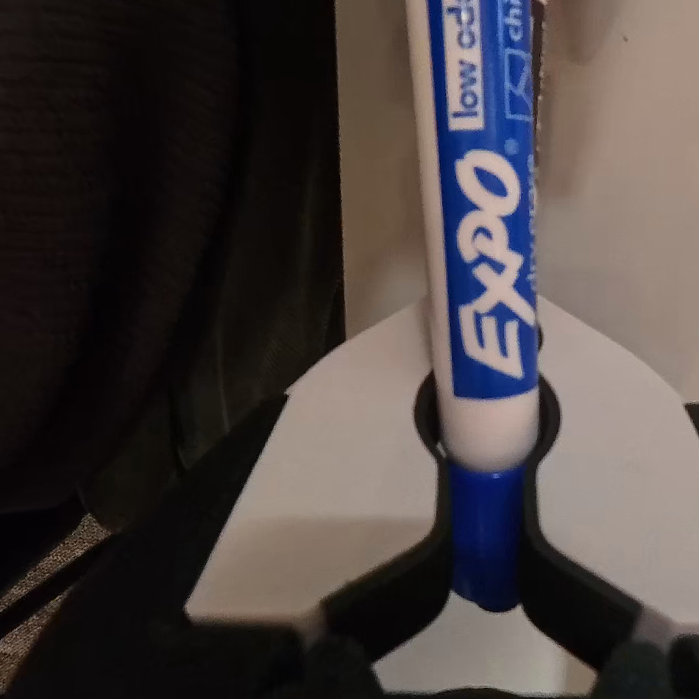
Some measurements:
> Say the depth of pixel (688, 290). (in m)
0.160 m
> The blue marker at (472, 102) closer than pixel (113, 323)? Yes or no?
yes
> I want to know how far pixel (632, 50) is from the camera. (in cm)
15.1 cm
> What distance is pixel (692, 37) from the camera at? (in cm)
14.4 cm
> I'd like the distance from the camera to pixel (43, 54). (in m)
0.193 m
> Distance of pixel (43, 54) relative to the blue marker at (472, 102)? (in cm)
16.1 cm
